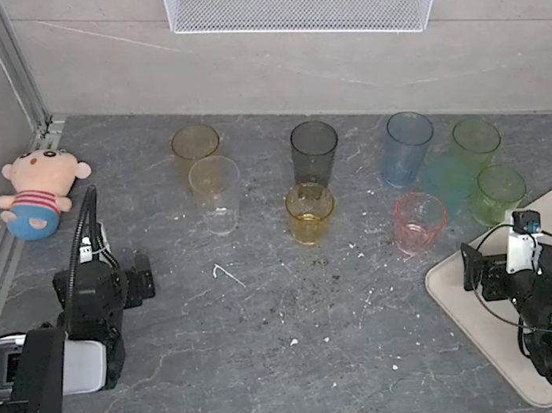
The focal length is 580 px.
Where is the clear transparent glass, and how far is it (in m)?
(213, 179), 1.028 m
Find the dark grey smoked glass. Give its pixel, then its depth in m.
(313, 143), 1.002 m
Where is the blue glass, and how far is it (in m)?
(409, 134), 1.023 m
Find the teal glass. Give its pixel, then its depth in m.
(450, 176), 1.048 m
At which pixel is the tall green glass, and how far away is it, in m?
(479, 145), 1.003 m
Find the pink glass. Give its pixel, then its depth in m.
(417, 220), 1.061 m
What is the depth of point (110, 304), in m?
0.759
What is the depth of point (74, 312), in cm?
72.3
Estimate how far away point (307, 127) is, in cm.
103.0
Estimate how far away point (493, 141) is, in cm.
101.9
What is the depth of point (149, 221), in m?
1.065
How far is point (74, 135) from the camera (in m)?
1.208
